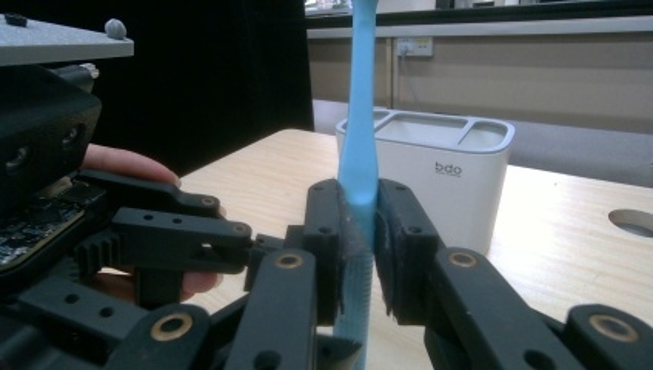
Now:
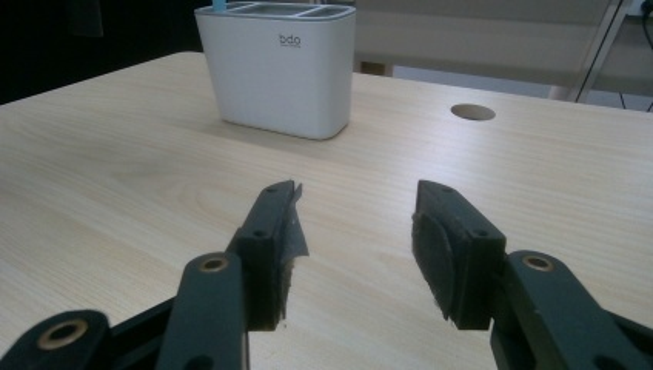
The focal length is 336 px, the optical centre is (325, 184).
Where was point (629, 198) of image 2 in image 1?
out of view
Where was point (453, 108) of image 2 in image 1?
[609, 216]
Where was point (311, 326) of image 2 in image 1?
out of view
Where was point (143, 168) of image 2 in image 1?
hidden
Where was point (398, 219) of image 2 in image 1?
out of view
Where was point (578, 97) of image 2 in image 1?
out of view
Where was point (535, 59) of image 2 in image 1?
[646, 108]
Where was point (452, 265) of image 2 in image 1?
on the gripper
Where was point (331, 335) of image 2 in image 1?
out of view
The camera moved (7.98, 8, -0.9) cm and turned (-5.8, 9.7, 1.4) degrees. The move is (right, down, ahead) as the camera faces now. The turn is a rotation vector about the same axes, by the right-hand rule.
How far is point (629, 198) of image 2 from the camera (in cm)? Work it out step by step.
In image 1: out of view, so can't triangulate
Estimated depth ≈ 25.2 cm
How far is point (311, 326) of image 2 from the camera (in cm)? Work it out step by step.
In image 1: out of view, so can't triangulate
Estimated depth ≈ 17.2 cm
